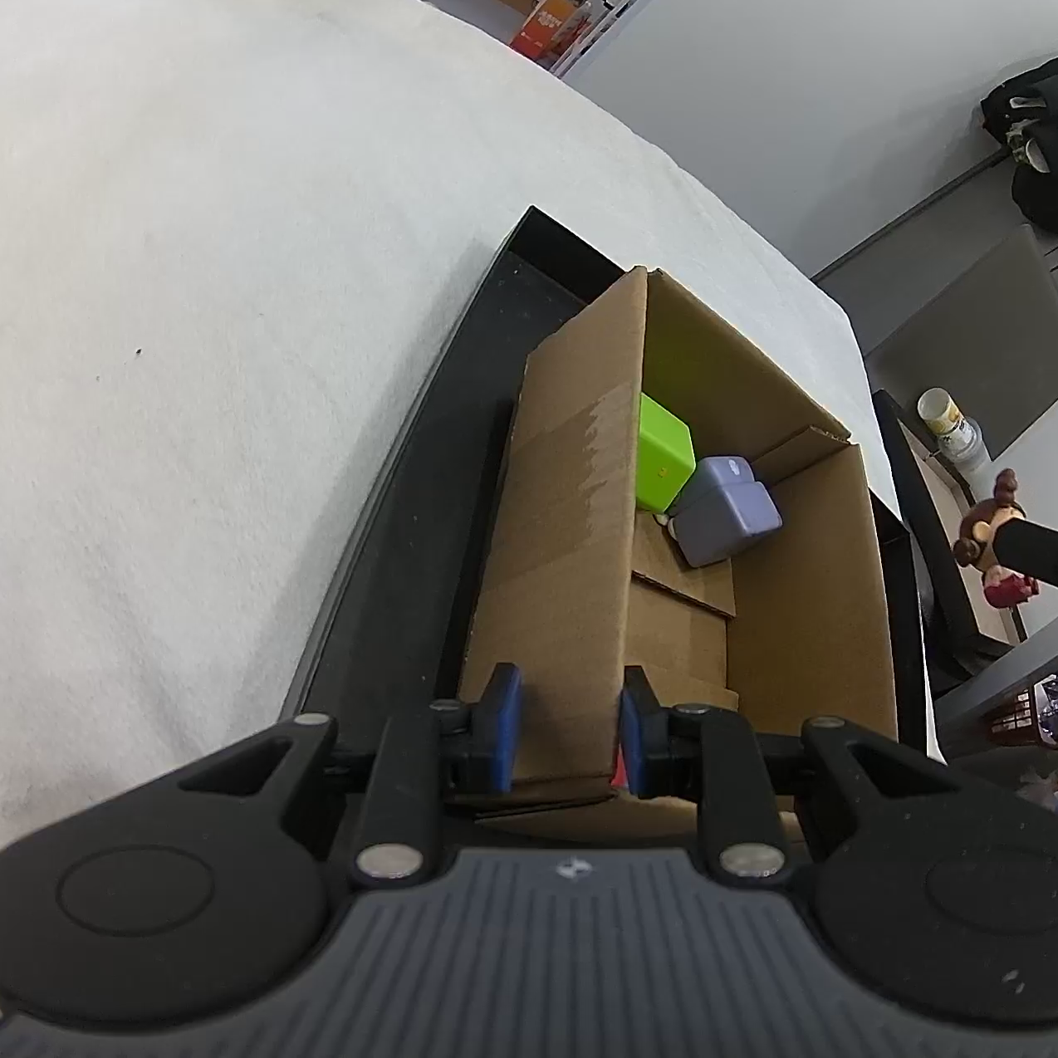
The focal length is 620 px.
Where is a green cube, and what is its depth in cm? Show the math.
Position in the image: (662, 465)
Endpoints: (663, 511), (668, 410)
Size in pixels = √((668 - 663)² + (511 - 410)²) = 101 px
Real size ≈ 4.7 cm
Distance from the camera = focal length · real size / size in pixels = 620 · 4.7 / 101 = 28.9 cm
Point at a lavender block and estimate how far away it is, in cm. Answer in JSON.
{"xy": [724, 523], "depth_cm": 29.7}
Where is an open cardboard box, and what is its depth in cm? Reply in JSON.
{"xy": [579, 519], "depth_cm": 18.4}
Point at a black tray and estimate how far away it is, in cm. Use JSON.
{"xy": [404, 511], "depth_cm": 24.2}
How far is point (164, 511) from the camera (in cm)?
18.0
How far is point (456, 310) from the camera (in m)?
0.311
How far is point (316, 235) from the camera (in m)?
0.269
